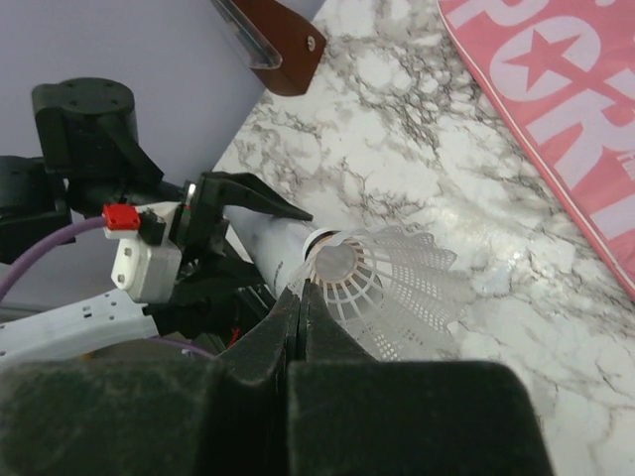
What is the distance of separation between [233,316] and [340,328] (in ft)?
1.573

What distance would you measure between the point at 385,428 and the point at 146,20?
0.690 m

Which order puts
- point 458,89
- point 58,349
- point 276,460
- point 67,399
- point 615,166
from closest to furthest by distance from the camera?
point 67,399, point 276,460, point 615,166, point 58,349, point 458,89

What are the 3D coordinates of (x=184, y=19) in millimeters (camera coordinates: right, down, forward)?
(-211, -343, 599)

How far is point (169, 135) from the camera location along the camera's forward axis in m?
0.685

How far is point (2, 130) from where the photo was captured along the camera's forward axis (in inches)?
21.38

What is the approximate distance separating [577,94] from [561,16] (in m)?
0.100

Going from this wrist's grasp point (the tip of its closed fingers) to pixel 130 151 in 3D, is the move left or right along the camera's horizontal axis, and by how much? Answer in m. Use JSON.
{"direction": "left", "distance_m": 0.145}

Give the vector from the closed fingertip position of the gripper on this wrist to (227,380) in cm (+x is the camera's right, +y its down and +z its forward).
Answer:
(-0.4, -0.5, -10.8)

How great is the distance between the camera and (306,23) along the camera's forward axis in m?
0.598

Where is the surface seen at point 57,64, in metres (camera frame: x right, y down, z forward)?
(-0.368, -0.245, 0.538)

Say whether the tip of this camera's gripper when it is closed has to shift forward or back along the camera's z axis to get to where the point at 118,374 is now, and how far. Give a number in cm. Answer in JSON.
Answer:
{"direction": "back", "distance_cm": 11.5}

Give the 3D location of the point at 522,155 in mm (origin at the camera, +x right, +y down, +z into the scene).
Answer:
(218, -92, 417)

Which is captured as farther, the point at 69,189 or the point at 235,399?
the point at 69,189

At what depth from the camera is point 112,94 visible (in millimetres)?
302

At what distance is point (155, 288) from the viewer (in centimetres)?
26.0

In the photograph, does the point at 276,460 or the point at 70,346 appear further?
the point at 70,346

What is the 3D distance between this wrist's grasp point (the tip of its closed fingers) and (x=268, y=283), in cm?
19.7

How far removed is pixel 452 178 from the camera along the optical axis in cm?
45.5

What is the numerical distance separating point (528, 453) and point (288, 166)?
1.985ft

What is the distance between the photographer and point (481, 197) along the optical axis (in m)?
0.431

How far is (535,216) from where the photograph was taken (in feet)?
1.296

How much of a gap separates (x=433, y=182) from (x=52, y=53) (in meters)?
0.542

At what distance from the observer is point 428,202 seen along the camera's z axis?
46.6 centimetres

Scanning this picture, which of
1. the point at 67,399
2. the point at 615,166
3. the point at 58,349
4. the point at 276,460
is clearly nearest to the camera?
the point at 67,399

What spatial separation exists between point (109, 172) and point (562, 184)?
41.3 centimetres
